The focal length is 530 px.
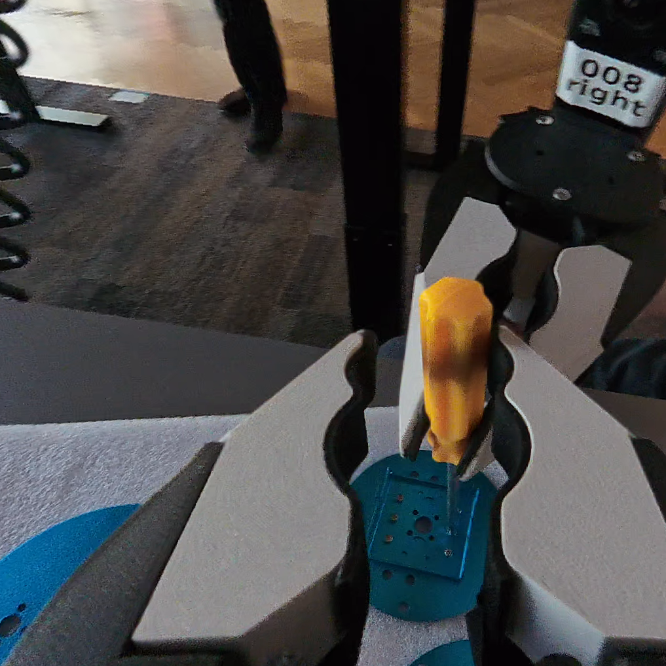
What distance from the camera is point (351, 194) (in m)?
0.682

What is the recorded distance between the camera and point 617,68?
18.1 cm

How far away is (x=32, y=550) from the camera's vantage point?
244mm

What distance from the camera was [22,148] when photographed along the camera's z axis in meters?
1.981

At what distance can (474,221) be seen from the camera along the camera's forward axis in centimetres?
19.1

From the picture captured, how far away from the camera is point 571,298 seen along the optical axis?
168 millimetres

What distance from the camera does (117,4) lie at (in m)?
2.946

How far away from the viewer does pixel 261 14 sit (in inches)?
67.29

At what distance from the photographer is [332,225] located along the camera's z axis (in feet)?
5.269
